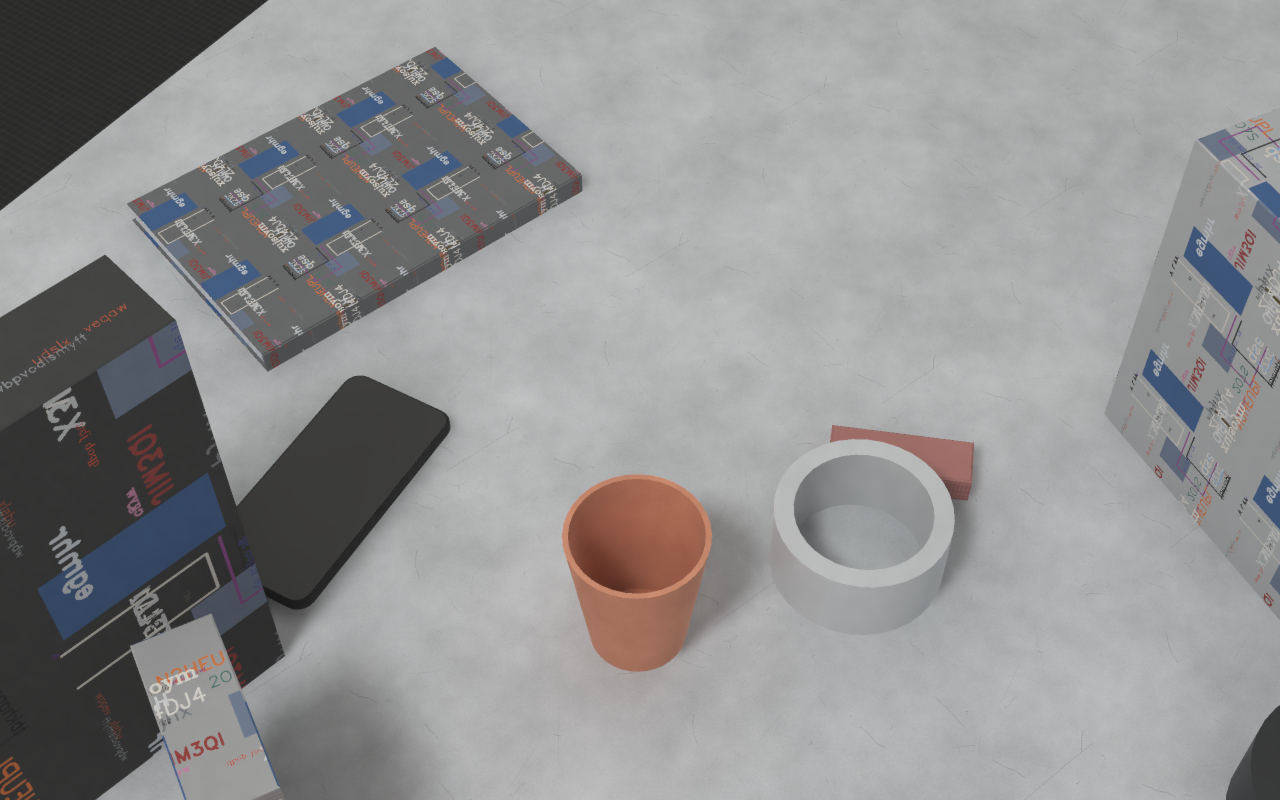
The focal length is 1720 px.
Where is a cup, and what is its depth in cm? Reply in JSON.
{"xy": [637, 556], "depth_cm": 93.5}
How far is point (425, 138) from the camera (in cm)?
116.5
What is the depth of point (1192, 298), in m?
0.910
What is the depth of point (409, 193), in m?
1.132
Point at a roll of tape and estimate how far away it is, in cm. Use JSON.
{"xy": [875, 487], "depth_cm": 97.7}
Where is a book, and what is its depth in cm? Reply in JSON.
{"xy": [352, 204], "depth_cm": 112.6}
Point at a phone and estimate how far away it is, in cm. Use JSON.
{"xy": [335, 486], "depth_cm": 99.3}
